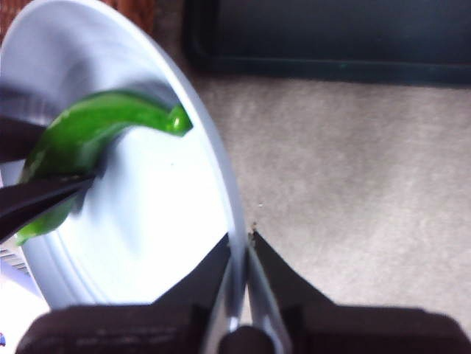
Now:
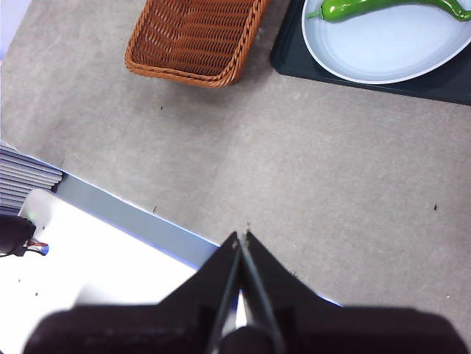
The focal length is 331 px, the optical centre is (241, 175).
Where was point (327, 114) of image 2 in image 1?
[292, 140]
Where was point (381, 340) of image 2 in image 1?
on the gripper
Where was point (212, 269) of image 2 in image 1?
on the gripper
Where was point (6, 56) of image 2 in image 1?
out of view
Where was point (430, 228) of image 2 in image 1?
out of view
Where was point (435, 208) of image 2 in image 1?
out of view
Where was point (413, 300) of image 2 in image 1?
out of view
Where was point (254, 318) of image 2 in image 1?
on the gripper
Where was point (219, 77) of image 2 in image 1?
hidden
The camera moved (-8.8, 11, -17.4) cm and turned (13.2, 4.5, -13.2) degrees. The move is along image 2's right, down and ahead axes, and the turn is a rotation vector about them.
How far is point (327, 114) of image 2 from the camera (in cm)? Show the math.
Match in image 1: (292, 140)
Lens distortion: small
Without the rotation = (292, 140) rotated by (-13.2, -4.5, 13.2) degrees = (264, 226)
Parallax in y = 226 − 114 = 112 px
Pixels from centre = 226 − 175 = 51 px
Depth = (focal length × move down − pixels from centre × move ahead) ÷ parallax = (331 × 11 − 51 × (-17.4)) ÷ 112 = (3641 − (-887.4)) ÷ 112 = 4528.4 ÷ 112 = 40.4 cm
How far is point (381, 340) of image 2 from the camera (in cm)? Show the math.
Match in image 1: it moves with the camera, so can't triangulate
Estimated depth ≈ 5.3 cm
